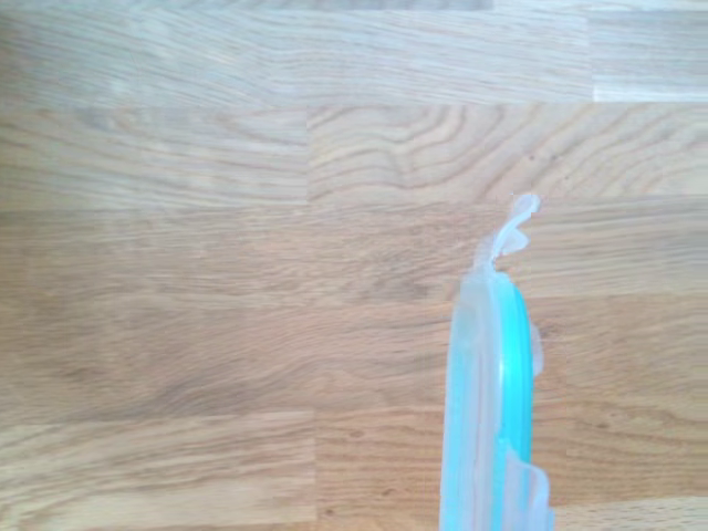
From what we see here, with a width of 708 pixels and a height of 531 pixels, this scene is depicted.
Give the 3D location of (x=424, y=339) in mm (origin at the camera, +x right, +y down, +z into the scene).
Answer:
(30, 34, 327)

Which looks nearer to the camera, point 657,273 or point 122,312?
point 122,312

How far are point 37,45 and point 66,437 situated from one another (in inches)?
7.48

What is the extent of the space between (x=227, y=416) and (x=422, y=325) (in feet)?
0.338

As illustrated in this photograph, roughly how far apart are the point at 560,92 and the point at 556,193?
5.4 centimetres

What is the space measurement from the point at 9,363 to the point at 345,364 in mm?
156

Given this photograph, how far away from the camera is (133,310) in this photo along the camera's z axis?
317 millimetres

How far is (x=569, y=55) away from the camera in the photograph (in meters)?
0.352

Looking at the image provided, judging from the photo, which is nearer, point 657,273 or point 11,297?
point 11,297

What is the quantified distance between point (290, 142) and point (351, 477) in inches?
6.56

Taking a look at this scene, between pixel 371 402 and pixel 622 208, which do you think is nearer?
pixel 371 402

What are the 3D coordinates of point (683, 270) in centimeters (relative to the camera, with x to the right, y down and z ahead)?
(16.4, 0.0, 34.2)

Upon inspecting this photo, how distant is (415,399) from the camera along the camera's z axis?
1.060 ft

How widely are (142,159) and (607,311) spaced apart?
0.243m

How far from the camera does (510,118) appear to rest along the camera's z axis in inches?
13.57

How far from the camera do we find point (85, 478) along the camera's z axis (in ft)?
1.006

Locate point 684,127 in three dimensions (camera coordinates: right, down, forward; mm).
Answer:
(169, -75, 352)

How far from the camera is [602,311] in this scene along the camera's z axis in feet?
1.103

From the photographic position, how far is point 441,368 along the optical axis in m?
0.326

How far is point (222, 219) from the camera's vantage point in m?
0.326

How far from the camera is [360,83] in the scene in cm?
34.0
